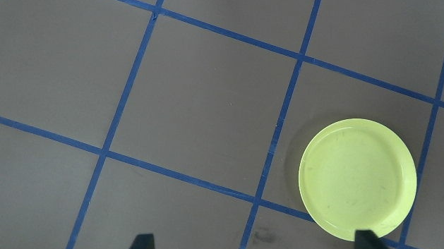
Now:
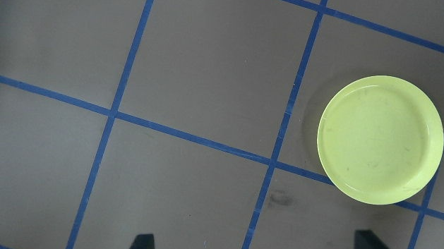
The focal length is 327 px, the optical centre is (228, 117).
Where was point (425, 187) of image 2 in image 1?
[401, 224]
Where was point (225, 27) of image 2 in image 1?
[212, 72]
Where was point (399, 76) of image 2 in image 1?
[373, 119]
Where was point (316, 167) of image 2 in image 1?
[298, 205]
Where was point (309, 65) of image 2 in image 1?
[290, 108]
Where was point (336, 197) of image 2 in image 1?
[318, 234]
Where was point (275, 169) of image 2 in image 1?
[259, 207]
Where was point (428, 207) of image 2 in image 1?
[406, 243]
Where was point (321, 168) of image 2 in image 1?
[303, 206]
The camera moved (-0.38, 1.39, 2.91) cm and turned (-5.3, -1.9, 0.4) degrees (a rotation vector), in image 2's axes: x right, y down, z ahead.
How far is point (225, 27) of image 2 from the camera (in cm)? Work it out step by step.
Match in image 1: (212, 72)
Lens distortion: small
Without the rotation = (212, 72) rotated by (5.3, 1.9, -0.4) degrees = (222, 41)
Parallax in y = 41 − 27 = 14 px
Pixels from centre = 41 − 117 = -76 px
Depth = (focal length × move down − pixels from centre × move ahead) / parallax = (327 × 1.39 − (-76) × 2.91) / 14 = (454.53 − (-221.16)) / 14 = 675.69 / 14 = 48.3 cm
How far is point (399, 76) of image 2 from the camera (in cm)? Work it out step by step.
Match in image 1: (373, 119)
Lens distortion: small
Without the rotation = (373, 119) rotated by (5.3, 1.9, -0.4) degrees = (387, 87)
Parallax in x = 387 − 399 = -12 px
Pixels from centre = 387 − 228 = 159 px
Depth = (focal length × move right − pixels from centre × move ahead) / parallax = (327 × (-0.38) − 159 × 2.91) / (-12) = (-124.26 − 462.69) / (-12) = -586.95 / (-12) = 48.9 cm
